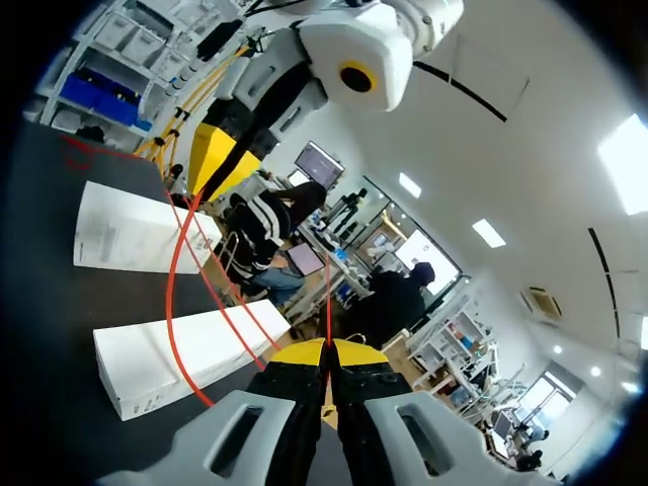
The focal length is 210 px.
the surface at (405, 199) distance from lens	491 centimetres
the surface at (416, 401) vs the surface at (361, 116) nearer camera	the surface at (416, 401)
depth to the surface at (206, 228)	34 centimetres
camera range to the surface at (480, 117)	137 centimetres
